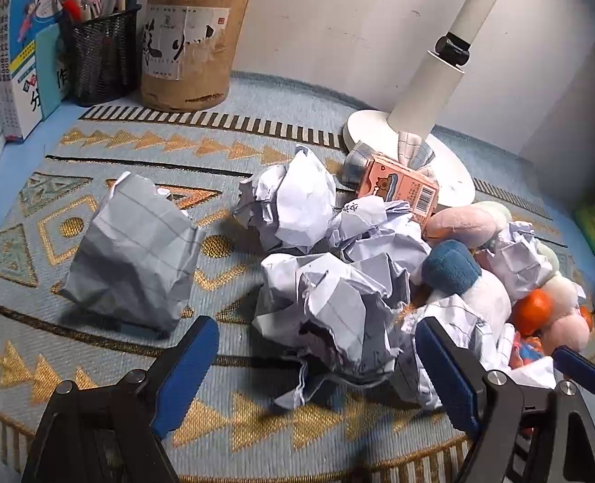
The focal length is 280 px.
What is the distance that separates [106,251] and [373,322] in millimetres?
107

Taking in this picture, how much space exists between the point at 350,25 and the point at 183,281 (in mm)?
308

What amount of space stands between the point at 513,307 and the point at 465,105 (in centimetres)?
29.5

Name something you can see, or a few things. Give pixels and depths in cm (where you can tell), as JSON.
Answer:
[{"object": "lamp", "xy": [432, 89], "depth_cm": 23.0}, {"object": "wooden holder", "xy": [188, 48], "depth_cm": 18.1}, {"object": "mat", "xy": [90, 349], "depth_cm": 10.2}, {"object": "flatter grey wad", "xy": [129, 253], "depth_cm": 9.4}, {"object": "orange", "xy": [533, 310], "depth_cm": 15.4}, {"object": "mesh cup", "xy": [99, 57]}]

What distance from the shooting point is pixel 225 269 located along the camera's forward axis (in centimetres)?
15.1

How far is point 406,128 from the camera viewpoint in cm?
27.3

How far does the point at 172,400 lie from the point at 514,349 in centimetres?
20.8

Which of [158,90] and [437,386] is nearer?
[437,386]

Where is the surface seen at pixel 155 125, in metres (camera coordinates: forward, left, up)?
(0.212, 0.128, 0.103)

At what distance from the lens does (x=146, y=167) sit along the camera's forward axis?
18.0 cm

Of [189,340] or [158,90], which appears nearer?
[189,340]

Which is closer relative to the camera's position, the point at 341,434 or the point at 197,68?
the point at 341,434

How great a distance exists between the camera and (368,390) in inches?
5.03

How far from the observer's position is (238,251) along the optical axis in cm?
16.0

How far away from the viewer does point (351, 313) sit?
91mm

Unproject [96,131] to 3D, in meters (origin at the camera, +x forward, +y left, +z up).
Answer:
(0.190, 0.183, 0.098)

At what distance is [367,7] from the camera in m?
0.222

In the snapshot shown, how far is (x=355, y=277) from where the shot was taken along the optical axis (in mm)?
107
